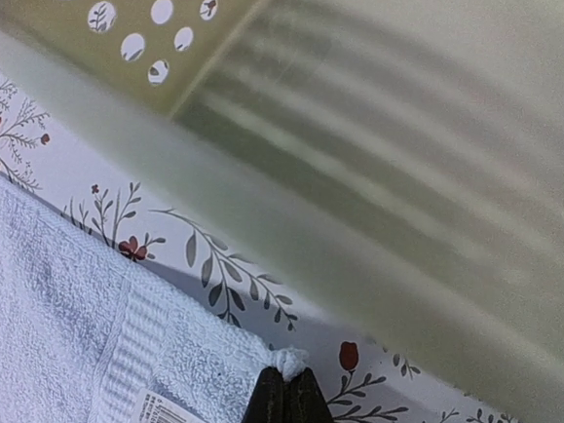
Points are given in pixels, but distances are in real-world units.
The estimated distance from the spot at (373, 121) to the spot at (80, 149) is 12cm.
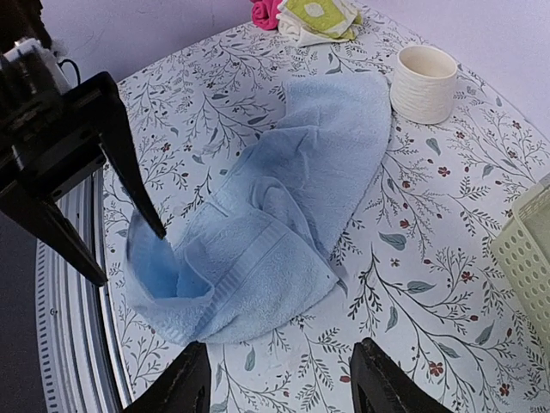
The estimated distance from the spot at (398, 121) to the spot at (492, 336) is 32cm.
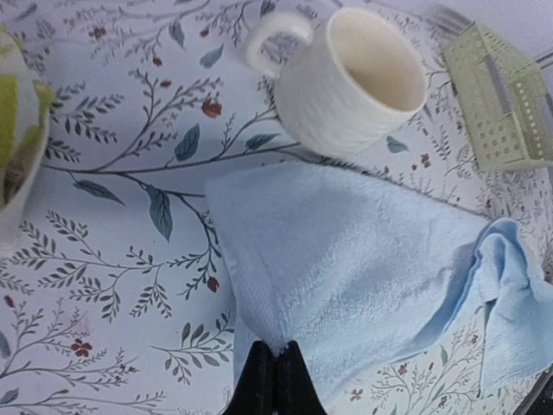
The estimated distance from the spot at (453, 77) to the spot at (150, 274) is 44cm.
